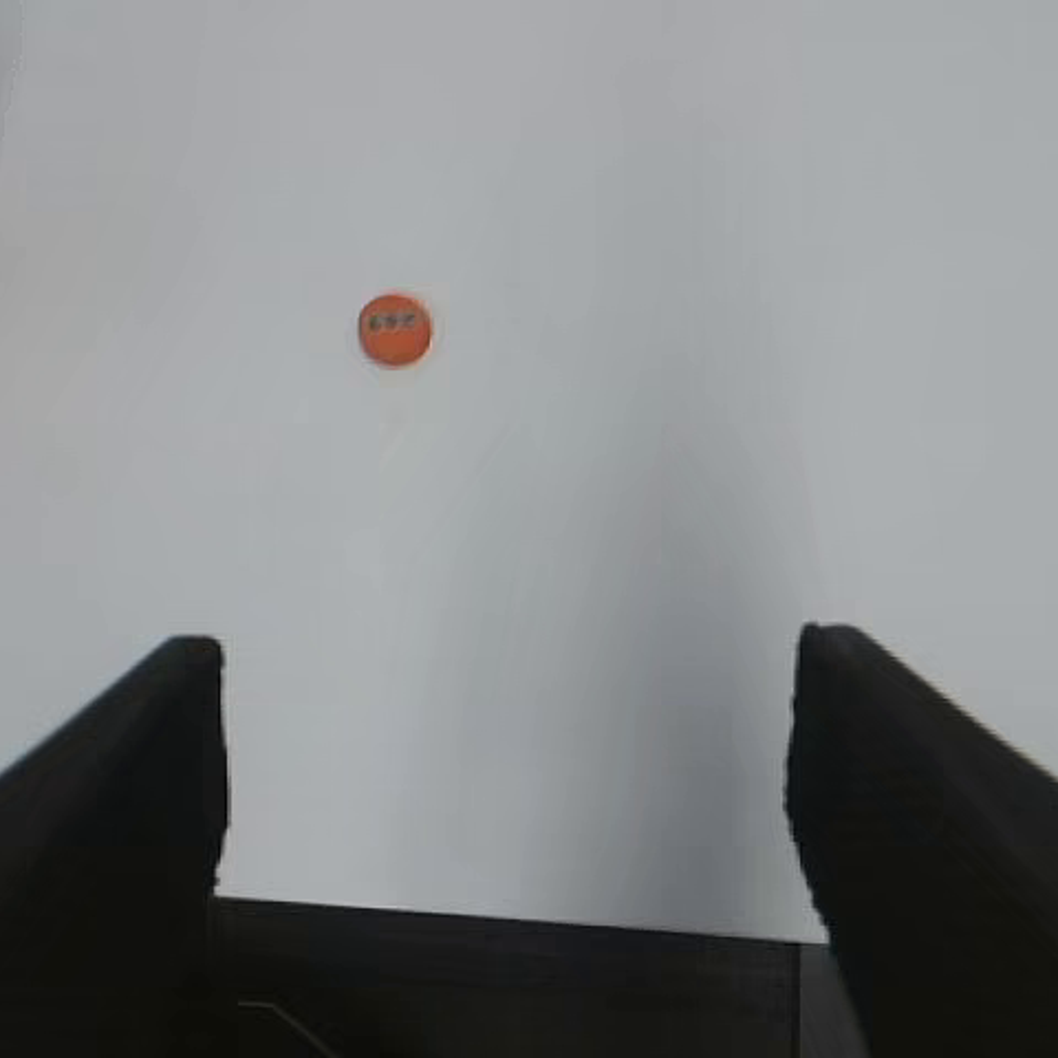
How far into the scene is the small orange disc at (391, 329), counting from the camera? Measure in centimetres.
about 44.5 cm
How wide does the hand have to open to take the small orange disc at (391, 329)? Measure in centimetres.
about 3.1 cm
